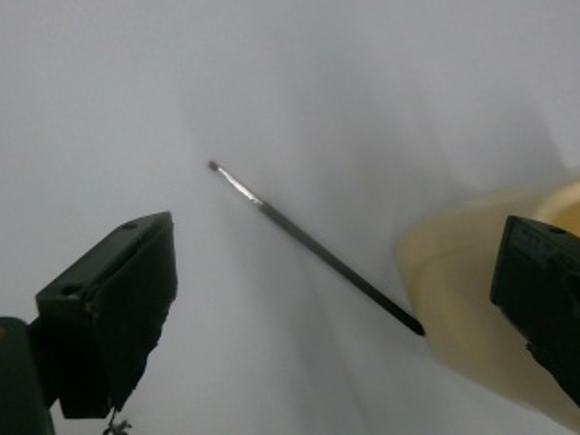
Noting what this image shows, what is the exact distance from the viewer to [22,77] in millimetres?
208

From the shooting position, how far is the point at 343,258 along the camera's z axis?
0.219 metres

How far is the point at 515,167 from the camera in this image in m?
0.239

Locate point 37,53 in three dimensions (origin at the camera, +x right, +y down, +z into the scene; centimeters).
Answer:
(-13.5, -8.8, 21.0)

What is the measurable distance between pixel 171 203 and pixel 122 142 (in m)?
0.042

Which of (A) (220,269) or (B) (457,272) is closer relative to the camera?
(B) (457,272)

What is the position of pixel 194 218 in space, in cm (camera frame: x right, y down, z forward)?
(-5.1, 0.1, 21.1)

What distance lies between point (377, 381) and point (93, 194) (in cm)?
18.2

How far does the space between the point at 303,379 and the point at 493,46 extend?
0.234 meters

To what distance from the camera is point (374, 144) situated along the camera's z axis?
22.9cm

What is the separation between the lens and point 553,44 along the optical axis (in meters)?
0.253

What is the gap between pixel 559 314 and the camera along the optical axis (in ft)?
0.237

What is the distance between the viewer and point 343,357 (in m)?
0.213

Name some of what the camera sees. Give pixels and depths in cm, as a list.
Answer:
- thin stick (310, 240): 21.7 cm

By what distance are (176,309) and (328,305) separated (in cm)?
8.1

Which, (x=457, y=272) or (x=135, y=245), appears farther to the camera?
(x=457, y=272)

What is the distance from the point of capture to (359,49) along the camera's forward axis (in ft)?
0.770
